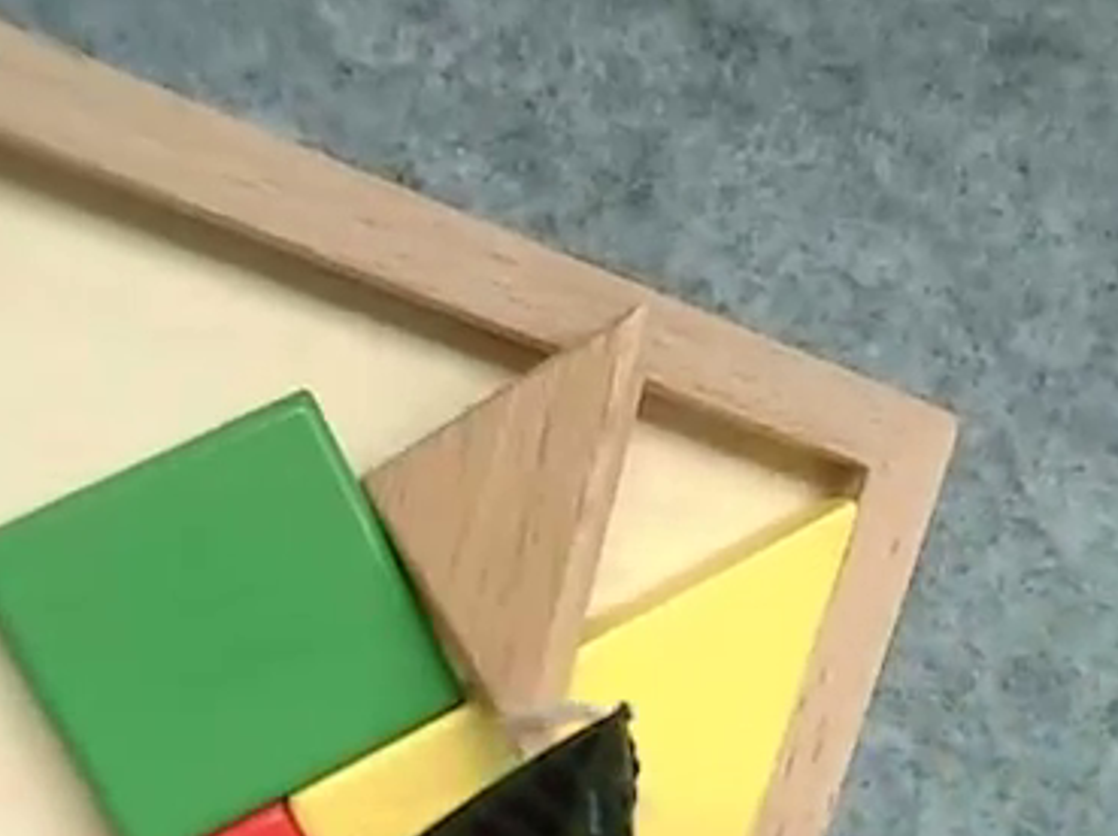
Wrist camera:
the green square grasp width ... 3.5 centimeters.
the green square at x=213, y=622 ↔ the tray at x=201, y=168 distance ... 4.3 centimeters.
